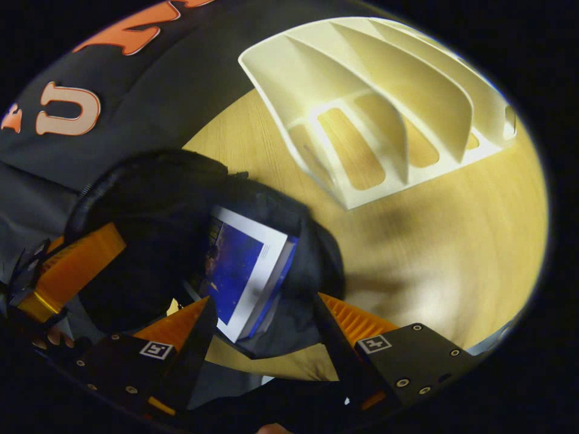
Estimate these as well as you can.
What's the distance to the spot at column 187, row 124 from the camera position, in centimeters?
50.5 cm.
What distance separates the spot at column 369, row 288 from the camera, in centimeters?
19.4 cm.
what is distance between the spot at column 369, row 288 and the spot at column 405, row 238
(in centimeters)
7.5 cm.
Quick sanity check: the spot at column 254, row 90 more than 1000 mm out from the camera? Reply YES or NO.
NO.
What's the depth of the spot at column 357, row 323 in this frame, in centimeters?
9.7 cm.
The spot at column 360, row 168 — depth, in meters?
0.235 m.
